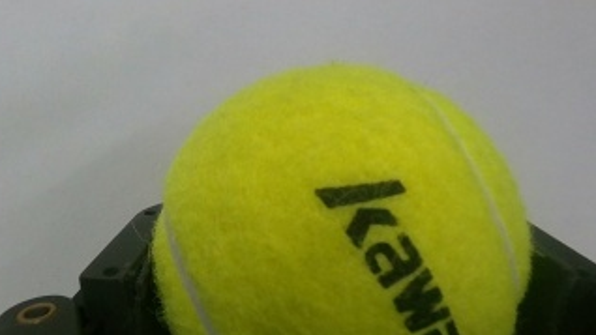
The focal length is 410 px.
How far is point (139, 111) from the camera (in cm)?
13.1
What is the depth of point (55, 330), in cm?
6.5
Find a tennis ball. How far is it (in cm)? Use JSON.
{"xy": [342, 247], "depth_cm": 4.1}
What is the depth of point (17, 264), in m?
0.108
